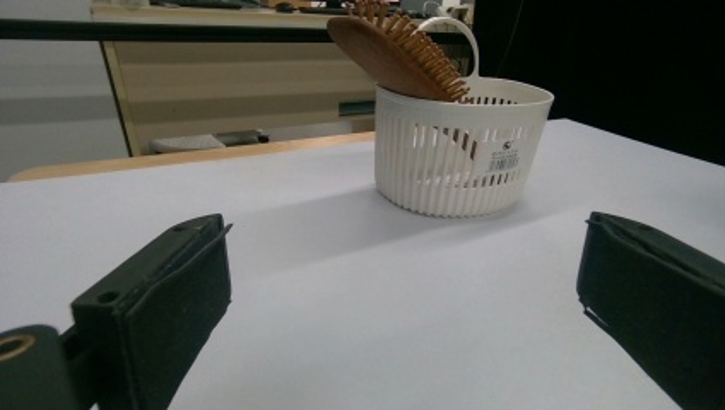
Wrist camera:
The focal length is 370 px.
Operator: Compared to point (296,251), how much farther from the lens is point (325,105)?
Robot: 51.2 in
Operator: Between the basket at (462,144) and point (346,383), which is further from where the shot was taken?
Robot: the basket at (462,144)
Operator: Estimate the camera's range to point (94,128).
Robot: 46.7 in
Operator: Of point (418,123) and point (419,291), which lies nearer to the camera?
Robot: point (419,291)
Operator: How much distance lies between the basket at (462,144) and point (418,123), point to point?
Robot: 1.5 in
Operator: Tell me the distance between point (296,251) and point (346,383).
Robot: 4.5 in
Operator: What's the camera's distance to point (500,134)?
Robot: 11.3 in
